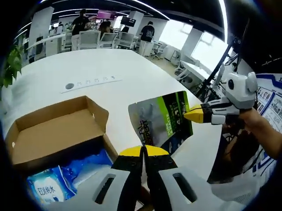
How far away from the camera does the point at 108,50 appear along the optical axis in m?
0.718

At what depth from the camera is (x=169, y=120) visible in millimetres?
172

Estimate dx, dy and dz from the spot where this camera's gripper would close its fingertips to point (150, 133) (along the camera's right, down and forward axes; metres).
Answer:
(0.013, -0.004, 0.020)

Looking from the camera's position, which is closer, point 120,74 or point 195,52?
point 120,74

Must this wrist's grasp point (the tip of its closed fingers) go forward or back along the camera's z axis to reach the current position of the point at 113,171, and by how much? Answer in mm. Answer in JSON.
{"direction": "back", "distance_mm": 70}

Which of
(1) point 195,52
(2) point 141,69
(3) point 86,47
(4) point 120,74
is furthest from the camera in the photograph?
(1) point 195,52

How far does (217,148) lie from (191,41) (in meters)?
5.082

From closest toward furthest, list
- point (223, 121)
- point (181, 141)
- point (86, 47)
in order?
point (223, 121)
point (181, 141)
point (86, 47)

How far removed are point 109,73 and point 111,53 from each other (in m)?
0.385

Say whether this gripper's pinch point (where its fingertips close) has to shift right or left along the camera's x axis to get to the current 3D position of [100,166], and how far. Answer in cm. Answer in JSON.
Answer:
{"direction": "left", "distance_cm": 7.2}

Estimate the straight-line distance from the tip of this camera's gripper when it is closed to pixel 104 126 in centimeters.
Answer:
6.8

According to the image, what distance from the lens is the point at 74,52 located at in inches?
20.87

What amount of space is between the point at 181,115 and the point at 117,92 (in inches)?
10.08

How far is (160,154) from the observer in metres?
0.081

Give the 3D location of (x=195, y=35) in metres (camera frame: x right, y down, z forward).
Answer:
(2.592, -3.455, 3.173)

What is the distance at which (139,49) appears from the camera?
3.154 metres

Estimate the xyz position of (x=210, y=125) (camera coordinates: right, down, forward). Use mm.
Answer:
(374, 116, 421)

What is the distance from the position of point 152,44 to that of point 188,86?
8.341 feet

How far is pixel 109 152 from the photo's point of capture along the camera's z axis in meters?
0.137

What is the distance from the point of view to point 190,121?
7.95 inches

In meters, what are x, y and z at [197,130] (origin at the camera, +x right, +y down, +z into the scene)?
(0.240, 0.115, 0.355)

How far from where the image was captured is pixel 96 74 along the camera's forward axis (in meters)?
0.394

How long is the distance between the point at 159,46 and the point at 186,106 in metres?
4.667

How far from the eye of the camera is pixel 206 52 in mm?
3203

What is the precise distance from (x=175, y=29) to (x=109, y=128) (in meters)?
5.784

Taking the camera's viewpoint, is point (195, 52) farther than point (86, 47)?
Yes

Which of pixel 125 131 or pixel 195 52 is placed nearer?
pixel 125 131
